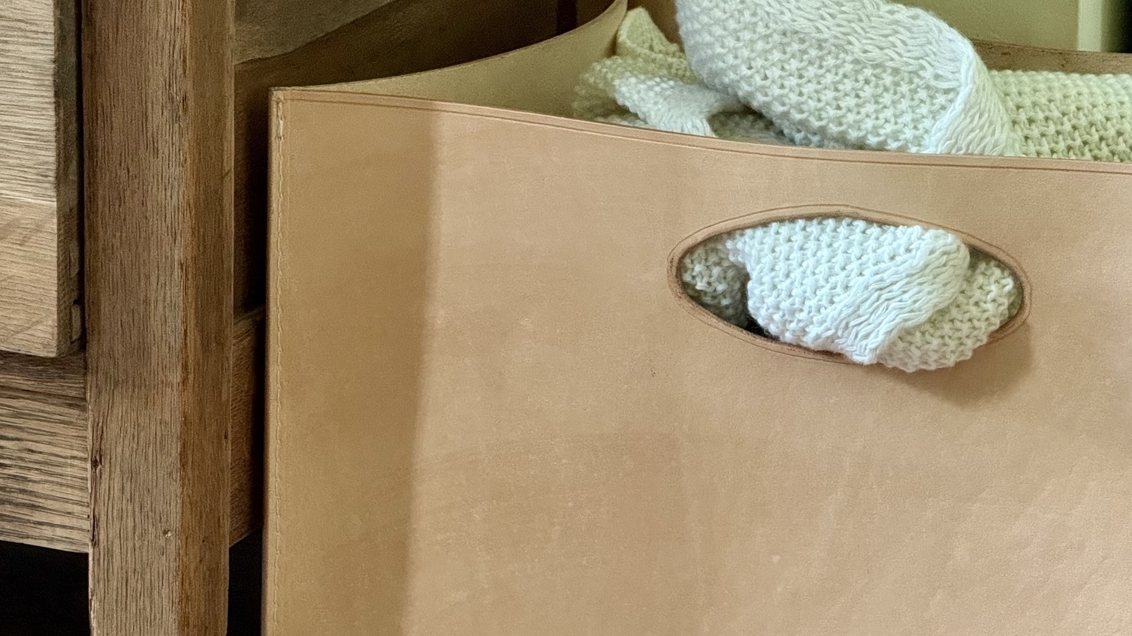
**Question:** So which is further, the point at x=1130, y=426 or the point at x=1073, y=10? Reply in plain English.
**Answer:** The point at x=1073, y=10 is the farther one.

**Question:** So how far is the point at x=267, y=471 from the oval handle cutout near x=855, y=287? A rough figure will do. Reply in plain English.
**Answer:** The distance is about 23 cm.

**Question:** Could you estimate how far the oval handle cutout near x=855, y=287 is from the camera? A rough figure will do. Reply in plain English.
**Answer:** 71 cm from the camera.

**Question:** Camera distance of the point at x=267, y=471? A rough figure will do. Reply in plain English.
**Answer:** About 78 cm from the camera.

**Question:** Depth to the point at x=292, y=332, please. A rough figure will do. Reply in plain English.
**Answer:** I'd say 77 cm.

**Question:** What is the direct line distance between the point at x=1073, y=10 and the point at x=1130, y=426? A rough figure will do. Reply in plain English.
**Answer:** 35 cm

